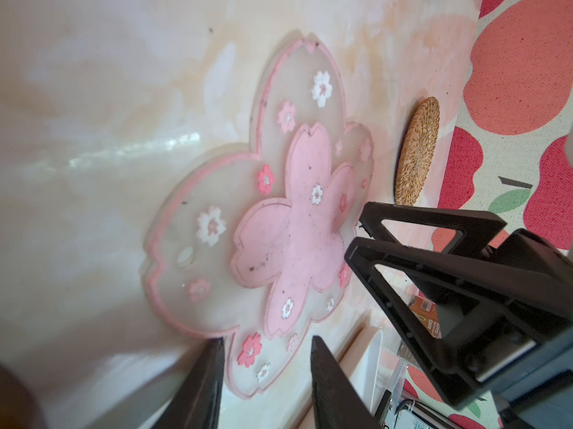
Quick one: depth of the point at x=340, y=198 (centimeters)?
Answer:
15.0 centimeters
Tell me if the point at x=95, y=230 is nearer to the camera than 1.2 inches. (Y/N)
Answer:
N
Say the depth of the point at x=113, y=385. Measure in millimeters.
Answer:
65 millimeters
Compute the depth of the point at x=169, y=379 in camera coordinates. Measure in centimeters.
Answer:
8.0 centimeters
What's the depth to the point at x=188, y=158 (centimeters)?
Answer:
6.7 centimeters
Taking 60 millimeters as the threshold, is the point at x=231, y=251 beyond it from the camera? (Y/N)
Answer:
Y
